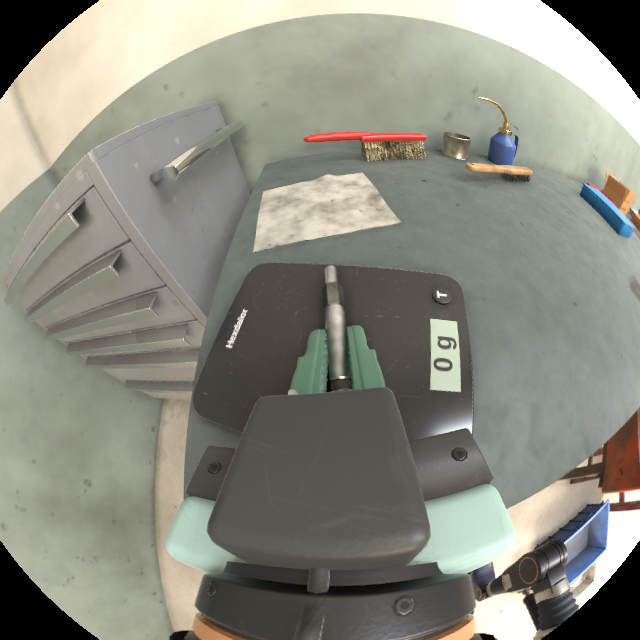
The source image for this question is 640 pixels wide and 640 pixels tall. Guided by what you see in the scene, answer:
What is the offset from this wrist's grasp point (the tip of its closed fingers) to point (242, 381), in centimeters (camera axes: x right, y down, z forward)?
(-7.3, 3.5, 0.4)

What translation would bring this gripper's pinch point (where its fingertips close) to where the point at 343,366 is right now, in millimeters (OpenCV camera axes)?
(2, 16, -21)

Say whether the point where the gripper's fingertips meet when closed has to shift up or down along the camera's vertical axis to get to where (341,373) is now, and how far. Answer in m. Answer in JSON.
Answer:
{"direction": "down", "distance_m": 0.020}

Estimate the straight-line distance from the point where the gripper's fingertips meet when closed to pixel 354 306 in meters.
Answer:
0.041

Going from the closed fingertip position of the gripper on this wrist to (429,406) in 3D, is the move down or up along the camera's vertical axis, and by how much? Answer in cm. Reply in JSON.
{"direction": "down", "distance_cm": 4.6}

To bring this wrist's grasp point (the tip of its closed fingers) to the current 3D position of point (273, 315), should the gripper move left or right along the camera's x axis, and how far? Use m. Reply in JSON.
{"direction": "left", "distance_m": 0.053}

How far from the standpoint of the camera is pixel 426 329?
17.3cm

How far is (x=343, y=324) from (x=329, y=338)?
0.015 m

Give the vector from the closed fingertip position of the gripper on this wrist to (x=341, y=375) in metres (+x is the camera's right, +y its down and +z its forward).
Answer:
(0.001, 0.021, -0.025)

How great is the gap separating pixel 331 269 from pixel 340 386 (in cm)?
10.3

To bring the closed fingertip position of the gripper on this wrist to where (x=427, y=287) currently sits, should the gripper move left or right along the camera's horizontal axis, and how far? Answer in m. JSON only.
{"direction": "right", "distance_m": 0.085}

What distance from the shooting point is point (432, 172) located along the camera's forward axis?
37.3cm

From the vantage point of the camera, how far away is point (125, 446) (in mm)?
660

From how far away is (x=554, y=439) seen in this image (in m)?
0.109

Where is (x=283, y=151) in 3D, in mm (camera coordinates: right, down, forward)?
(-100, -464, 523)

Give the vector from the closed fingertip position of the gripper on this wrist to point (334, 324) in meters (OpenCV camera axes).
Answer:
(-0.002, -0.010, -0.004)

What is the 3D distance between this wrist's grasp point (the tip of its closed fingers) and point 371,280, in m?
0.073

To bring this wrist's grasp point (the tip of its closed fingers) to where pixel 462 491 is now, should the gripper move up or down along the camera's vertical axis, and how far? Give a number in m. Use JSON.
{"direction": "down", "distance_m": 0.027}

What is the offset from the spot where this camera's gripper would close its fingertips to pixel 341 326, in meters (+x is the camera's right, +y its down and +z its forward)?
(0.003, -0.009, -0.004)
